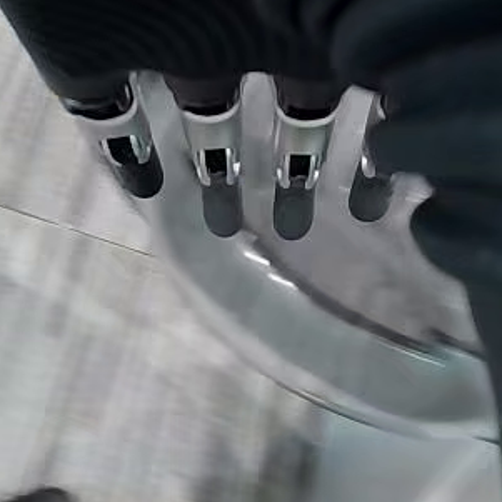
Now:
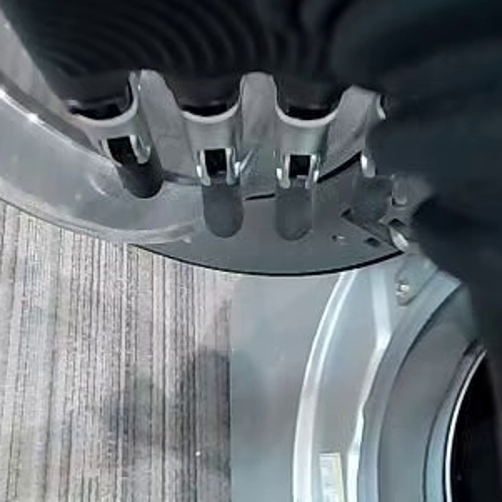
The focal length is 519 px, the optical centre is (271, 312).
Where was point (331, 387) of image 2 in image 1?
out of view
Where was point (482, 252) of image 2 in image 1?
on the gripper
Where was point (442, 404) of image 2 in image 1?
out of view
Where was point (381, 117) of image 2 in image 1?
on the gripper
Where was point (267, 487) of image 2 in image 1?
out of view
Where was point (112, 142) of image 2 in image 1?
on the gripper
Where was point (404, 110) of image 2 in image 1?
on the gripper
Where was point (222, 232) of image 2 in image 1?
on the gripper
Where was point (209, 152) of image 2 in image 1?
on the gripper
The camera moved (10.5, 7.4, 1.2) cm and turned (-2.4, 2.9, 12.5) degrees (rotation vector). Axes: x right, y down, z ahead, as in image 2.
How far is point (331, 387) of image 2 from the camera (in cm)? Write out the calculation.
Match in image 1: out of view, so can't triangulate
Depth by eye ~ 42.0 cm
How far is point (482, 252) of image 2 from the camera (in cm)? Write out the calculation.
Match in image 1: it moves with the camera, so can't triangulate
Depth by eye ~ 6.4 cm
